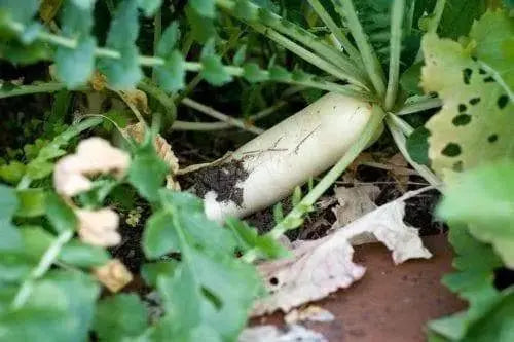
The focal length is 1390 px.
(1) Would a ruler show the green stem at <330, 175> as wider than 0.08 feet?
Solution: Nope
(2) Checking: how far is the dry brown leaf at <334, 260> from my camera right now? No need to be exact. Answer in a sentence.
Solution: In camera coordinates, the dry brown leaf at <334, 260> has a depth of 4 feet.
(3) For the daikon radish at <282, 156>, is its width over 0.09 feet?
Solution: Yep
